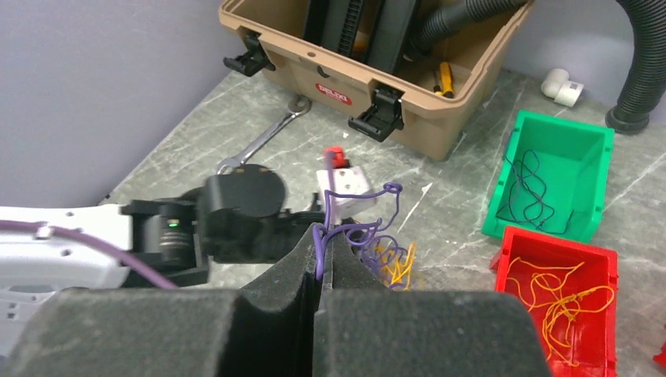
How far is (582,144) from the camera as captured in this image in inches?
19.11

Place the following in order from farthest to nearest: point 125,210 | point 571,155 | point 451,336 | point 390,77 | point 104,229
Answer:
point 571,155 → point 390,77 → point 125,210 → point 104,229 → point 451,336

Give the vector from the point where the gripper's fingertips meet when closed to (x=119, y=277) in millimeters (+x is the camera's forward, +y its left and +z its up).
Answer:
(126, 173, -55)

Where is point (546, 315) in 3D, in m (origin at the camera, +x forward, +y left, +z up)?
(0.426, -0.262, -0.162)

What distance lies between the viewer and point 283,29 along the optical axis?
0.686 metres

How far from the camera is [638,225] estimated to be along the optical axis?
465 mm

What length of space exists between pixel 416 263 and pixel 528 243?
0.496ft

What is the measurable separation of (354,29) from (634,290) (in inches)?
21.34

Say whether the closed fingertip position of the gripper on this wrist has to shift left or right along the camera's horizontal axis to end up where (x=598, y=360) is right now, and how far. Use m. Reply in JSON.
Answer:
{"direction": "right", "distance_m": 0.279}

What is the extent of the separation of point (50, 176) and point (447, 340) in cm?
78.3

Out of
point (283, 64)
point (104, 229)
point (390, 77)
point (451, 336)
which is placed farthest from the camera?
point (283, 64)

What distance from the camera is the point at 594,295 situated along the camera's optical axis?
388 mm

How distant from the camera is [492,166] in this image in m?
0.544

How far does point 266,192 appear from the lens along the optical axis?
29.6cm

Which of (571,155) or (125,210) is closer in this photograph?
(125,210)

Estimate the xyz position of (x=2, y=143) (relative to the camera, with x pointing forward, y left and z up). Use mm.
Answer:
(530, 528, 68)

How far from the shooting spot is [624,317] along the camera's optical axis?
16.61 inches

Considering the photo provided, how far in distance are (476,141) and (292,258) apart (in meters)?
0.537

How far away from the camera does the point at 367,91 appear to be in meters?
0.454

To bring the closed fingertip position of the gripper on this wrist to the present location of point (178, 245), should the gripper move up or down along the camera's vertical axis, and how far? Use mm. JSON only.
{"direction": "down", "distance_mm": 34}

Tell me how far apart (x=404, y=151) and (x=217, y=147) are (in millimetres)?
363

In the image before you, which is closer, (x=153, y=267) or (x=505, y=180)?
(x=153, y=267)

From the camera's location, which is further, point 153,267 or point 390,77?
point 390,77

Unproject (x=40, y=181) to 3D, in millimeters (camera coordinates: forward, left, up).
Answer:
(597, 529, 9)

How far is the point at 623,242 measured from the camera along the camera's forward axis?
1.508 ft

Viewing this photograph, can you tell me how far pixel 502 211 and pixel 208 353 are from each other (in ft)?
1.767

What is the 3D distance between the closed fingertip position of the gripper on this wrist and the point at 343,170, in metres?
0.190
